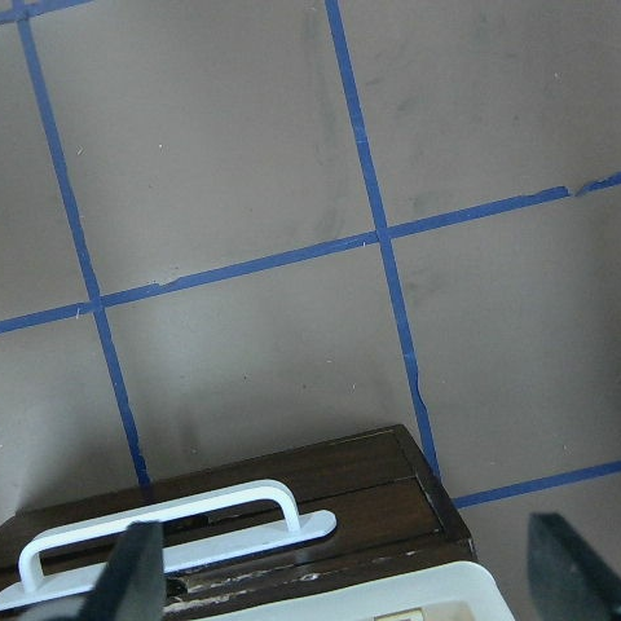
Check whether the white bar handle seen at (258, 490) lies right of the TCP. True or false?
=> false
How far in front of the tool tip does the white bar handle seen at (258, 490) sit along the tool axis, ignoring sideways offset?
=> 184 millimeters
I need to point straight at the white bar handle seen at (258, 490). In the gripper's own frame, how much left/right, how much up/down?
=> 35 millimeters left, 68 millimeters down
